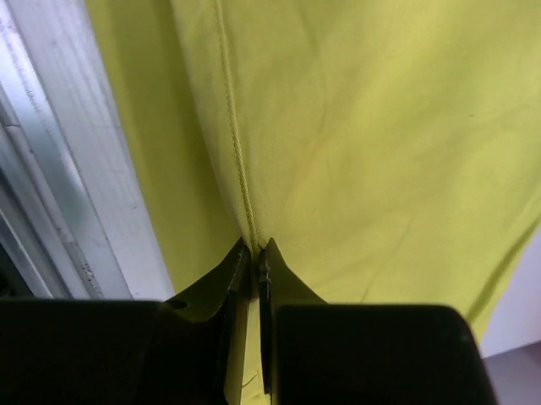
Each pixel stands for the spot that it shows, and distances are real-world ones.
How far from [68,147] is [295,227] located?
13.0cm

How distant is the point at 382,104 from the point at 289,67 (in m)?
0.058

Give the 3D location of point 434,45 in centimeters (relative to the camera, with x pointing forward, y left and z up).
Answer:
(17.5, -8.8, 8.6)

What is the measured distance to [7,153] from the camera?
16.6 cm

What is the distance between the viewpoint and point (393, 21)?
0.162 meters

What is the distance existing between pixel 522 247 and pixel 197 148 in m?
0.274

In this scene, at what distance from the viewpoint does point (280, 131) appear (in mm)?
171

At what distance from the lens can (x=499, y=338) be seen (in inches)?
13.50

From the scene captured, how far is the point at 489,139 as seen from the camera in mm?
210

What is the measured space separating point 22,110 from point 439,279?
296 mm

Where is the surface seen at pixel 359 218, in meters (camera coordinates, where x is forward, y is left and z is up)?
(0.214, -0.057, -0.007)

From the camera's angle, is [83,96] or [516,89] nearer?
[83,96]

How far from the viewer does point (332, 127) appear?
0.180 m

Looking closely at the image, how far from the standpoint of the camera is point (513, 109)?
8.02 inches

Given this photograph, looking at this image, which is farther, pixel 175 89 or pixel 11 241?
pixel 11 241

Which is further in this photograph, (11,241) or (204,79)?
(11,241)

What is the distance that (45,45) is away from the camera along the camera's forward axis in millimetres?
147

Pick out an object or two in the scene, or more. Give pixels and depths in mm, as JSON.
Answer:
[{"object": "cloth", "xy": [380, 126], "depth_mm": 188}]
